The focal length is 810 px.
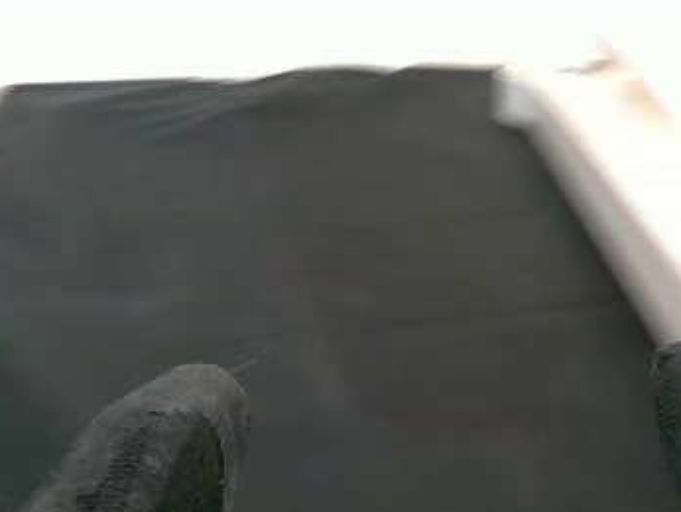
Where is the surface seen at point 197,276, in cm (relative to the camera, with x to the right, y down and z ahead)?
(-6.9, 1.1, 39.6)

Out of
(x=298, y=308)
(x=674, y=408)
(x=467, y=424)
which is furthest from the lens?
(x=298, y=308)

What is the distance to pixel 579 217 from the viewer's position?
43.6cm

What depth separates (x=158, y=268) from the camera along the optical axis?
0.402m

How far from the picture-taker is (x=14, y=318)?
36.3 cm

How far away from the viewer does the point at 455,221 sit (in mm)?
439

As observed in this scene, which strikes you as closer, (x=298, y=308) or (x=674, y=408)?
(x=674, y=408)

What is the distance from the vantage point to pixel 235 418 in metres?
0.096

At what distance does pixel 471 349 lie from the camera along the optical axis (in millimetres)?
336

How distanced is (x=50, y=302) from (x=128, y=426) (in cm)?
31.8

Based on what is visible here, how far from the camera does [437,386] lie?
316 mm

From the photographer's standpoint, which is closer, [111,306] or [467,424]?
[467,424]

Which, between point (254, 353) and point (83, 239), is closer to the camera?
point (254, 353)

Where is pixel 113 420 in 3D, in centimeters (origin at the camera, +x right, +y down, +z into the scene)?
(-2.2, 1.6, 8.0)

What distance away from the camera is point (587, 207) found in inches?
16.70

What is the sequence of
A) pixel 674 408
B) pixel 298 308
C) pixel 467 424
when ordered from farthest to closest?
pixel 298 308
pixel 467 424
pixel 674 408

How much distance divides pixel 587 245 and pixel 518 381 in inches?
4.78

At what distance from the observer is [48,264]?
1.332 feet

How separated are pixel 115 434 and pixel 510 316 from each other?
0.297 metres

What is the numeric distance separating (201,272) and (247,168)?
0.397 feet

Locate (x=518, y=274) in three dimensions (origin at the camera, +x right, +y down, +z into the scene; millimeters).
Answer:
(87, 9, 387)

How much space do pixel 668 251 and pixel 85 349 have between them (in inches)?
9.80

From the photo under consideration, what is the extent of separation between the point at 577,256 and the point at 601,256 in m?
0.012
